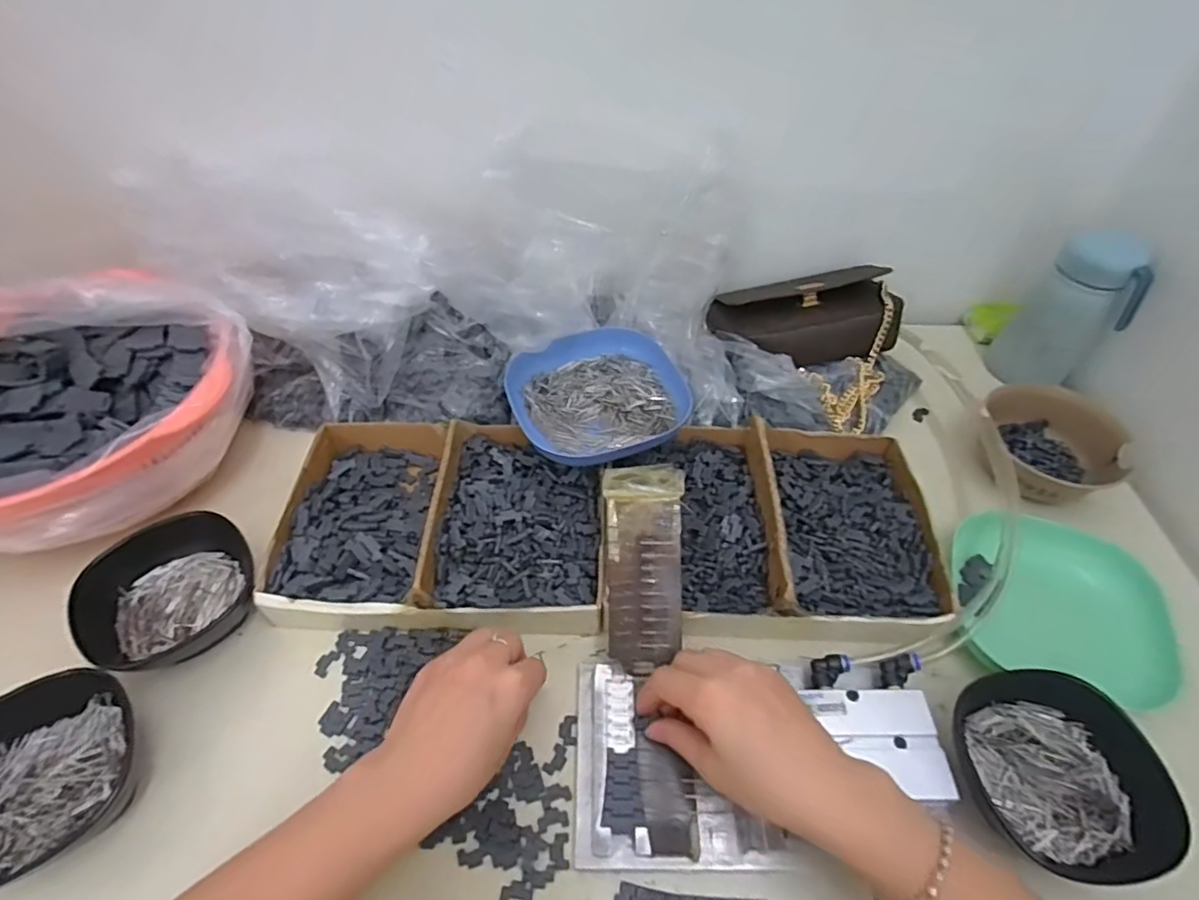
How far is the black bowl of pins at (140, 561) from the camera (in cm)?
43.5
